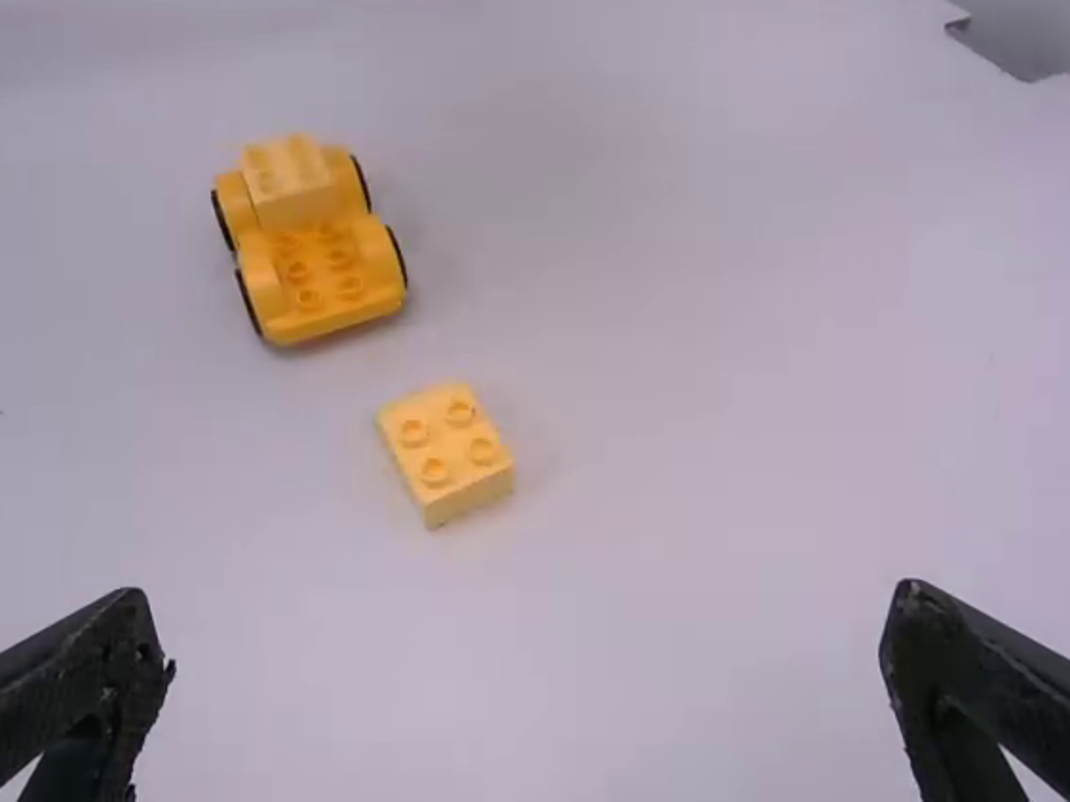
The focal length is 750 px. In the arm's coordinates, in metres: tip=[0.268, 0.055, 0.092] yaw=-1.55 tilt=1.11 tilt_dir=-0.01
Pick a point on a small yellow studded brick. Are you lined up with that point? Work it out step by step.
Small yellow studded brick: at (453, 460)
Where the gripper would land if it went straight down: (500, 785)
Error right in the image ~ -0.017 m
Error up in the image ~ 0.087 m
Image right, in the arm's axes = (cos(yaw), sin(yaw)) = (cos(-1.55), sin(-1.55)) = (0.021, -1.000)
Image up, in the arm's axes = (-sin(yaw), cos(yaw)) = (1.000, 0.021)
Move = error right * image right + error up * image up = -0.017 * (0.021, -1.000) + 0.087 * (1.000, 0.021) = (0.087, 0.019) m
Goal = tip + move = (0.268, 0.055) + (0.087, 0.019) = (0.355, 0.074) m
Distance to move = sqrt(0.087**2 + 0.019**2) = 0.089 m
Lined up (within 0.02 m)? 0.089 >= 0.02, so no
